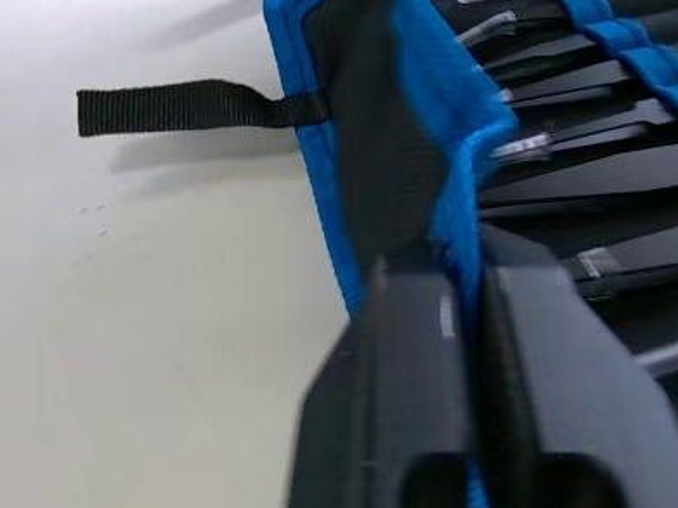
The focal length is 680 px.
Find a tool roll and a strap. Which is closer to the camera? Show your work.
Tool roll: pixel (649, 77), depth ≈ 17.4 cm
Strap: pixel (198, 104), depth ≈ 19.5 cm
Comparison: 17.4 < 19.5
Answer: tool roll
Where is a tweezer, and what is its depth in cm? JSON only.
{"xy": [656, 259], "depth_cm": 13.5}
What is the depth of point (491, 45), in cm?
19.6
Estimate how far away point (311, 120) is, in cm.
18.9
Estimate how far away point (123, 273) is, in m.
0.17
